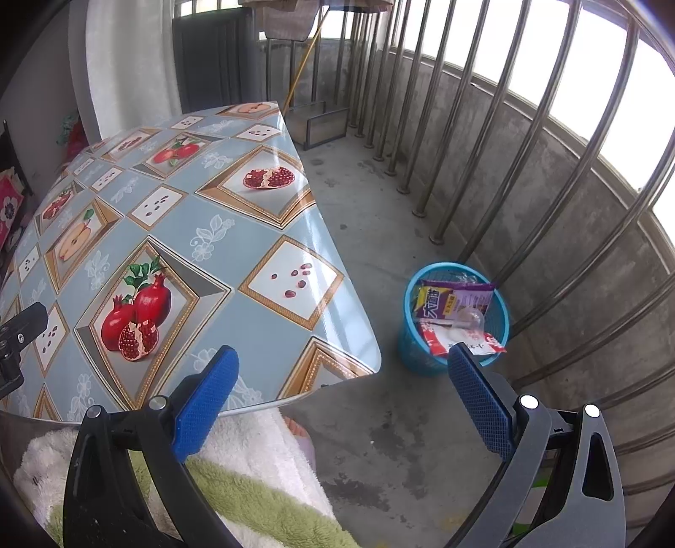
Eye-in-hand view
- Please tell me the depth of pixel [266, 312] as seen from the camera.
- About 20.3 centimetres
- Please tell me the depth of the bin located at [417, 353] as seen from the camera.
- About 57.4 centimetres
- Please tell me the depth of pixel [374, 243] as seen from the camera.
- About 91.1 centimetres
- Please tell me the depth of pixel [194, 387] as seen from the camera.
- About 7.1 centimetres
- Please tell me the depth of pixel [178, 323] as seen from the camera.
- About 18.0 centimetres
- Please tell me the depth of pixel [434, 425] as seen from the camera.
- About 59.6 centimetres
